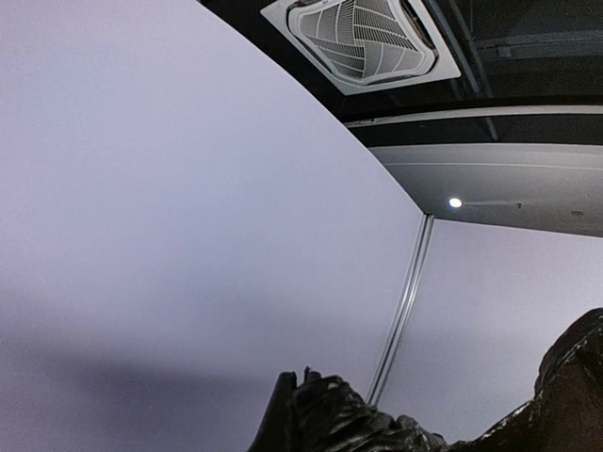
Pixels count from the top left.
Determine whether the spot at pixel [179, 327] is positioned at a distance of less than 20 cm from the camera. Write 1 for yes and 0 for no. 0
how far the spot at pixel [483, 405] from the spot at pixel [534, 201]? Approximately 268.7 cm.
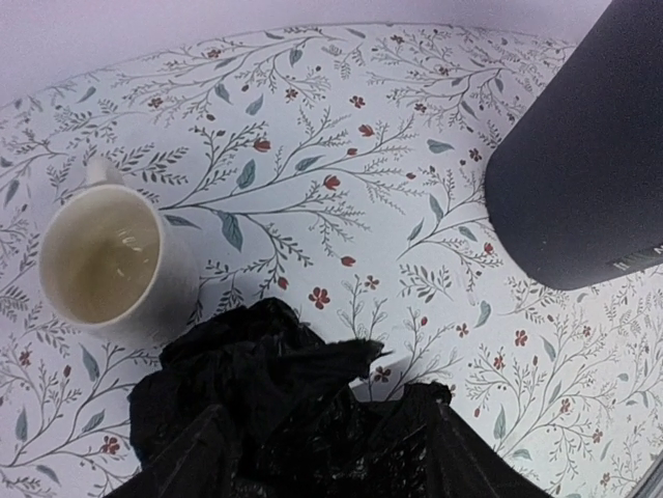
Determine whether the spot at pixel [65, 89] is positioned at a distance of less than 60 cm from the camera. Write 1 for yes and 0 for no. 1
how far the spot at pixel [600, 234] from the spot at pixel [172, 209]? Approximately 35.2 cm.
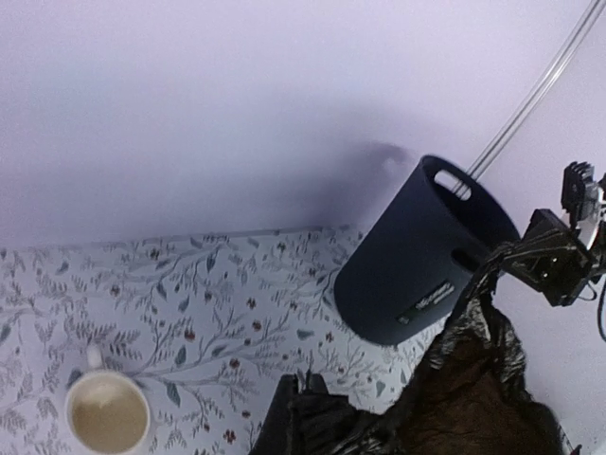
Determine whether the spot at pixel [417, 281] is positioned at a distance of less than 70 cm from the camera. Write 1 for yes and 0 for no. 1
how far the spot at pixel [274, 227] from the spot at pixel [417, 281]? Approximately 30.3 cm.
